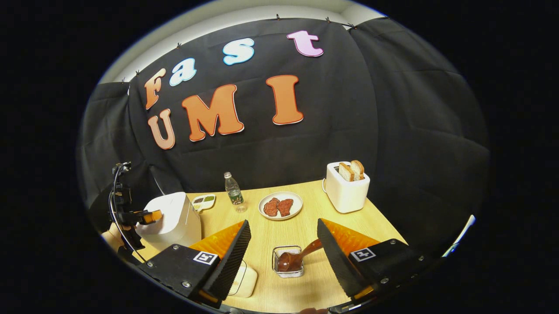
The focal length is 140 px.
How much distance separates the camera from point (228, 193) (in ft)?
1.752

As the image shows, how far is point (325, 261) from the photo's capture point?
0.255 m

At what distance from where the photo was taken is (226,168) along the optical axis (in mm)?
762

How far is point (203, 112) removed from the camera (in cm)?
63.7

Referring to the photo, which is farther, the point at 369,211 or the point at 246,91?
the point at 246,91

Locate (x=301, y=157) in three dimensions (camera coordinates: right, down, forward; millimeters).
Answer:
(110, -17, 730)

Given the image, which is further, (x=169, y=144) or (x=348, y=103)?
(x=169, y=144)

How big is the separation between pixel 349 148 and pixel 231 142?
64.2 centimetres

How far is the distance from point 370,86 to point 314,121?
448mm

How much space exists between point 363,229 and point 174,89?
1202 mm

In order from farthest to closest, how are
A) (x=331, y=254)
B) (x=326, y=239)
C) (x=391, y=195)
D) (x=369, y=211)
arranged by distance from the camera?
(x=391, y=195)
(x=369, y=211)
(x=326, y=239)
(x=331, y=254)

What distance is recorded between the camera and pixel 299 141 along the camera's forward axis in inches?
27.67

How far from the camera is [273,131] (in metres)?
0.685

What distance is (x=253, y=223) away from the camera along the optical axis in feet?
1.581

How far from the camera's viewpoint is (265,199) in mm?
614

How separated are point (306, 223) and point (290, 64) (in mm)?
813

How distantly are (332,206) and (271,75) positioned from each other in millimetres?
730

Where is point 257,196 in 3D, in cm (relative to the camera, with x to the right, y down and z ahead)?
(-12.3, 21.5, 69.5)

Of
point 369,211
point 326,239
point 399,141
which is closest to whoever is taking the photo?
point 326,239

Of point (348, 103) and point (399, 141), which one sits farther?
point (348, 103)

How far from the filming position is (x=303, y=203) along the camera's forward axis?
0.555 meters

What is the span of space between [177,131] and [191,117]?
0.486 feet

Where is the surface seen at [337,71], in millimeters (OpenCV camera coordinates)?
(306, -544, 563)
